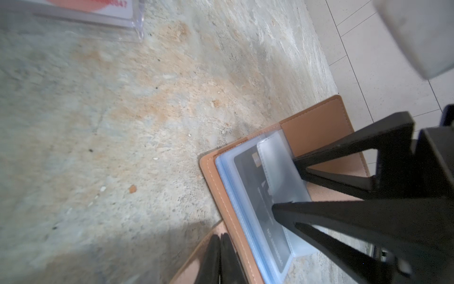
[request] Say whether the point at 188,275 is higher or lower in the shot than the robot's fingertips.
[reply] In the shot, the point at 188,275 appears lower than the robot's fingertips.
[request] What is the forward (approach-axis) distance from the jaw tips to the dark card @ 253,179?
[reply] The dark card @ 253,179: 3.7 cm.
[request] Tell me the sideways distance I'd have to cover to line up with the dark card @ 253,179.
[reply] For the dark card @ 253,179: 2.5 cm to the right.
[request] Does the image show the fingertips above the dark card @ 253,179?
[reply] No.
